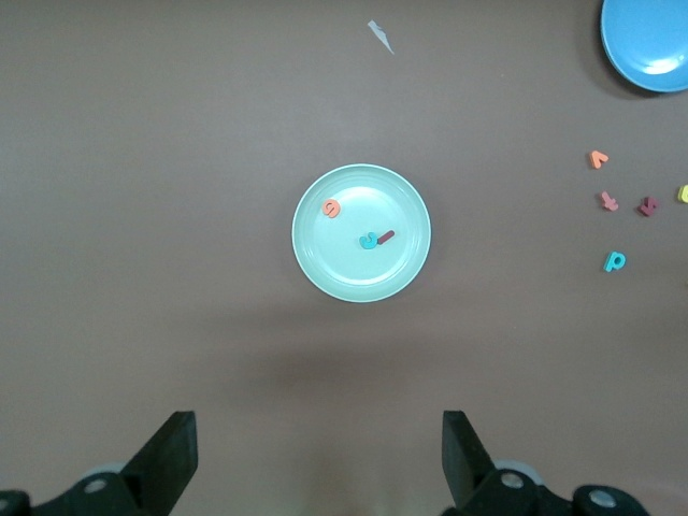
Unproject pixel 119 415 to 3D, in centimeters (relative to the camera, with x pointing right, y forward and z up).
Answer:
(-35.5, 64.4, -23.8)

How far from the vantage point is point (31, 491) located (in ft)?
2.156

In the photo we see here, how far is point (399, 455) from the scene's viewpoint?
668 millimetres

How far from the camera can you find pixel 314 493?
0.673m

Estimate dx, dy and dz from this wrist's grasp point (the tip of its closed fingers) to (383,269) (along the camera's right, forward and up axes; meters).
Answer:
(0.064, 0.455, 0.053)

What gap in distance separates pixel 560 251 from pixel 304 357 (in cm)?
42.3

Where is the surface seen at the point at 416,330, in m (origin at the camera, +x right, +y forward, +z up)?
(0.106, 0.641, -0.104)

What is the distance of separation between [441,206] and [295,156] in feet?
0.742

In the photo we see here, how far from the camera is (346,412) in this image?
25.78 inches

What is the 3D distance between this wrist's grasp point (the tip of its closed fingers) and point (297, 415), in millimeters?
525

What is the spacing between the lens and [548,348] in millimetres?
652

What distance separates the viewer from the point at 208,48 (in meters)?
0.575

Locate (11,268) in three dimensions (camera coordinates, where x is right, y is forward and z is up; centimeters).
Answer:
(-49.5, 60.8, -0.8)

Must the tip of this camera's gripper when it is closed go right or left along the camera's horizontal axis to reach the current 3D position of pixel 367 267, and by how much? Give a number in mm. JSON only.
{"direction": "right", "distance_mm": 40}

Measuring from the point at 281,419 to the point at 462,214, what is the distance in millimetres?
423

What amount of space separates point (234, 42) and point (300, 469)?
650mm

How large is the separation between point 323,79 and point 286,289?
30.8 centimetres

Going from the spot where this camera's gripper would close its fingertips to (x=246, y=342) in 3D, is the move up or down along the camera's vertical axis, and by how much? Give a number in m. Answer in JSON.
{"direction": "down", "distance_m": 0.059}

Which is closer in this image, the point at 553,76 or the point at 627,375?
the point at 553,76

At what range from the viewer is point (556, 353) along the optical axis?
65.3cm

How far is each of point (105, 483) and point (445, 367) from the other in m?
0.597

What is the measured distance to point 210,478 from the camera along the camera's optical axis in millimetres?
664

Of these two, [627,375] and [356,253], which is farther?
[627,375]

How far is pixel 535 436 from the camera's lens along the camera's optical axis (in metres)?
0.671
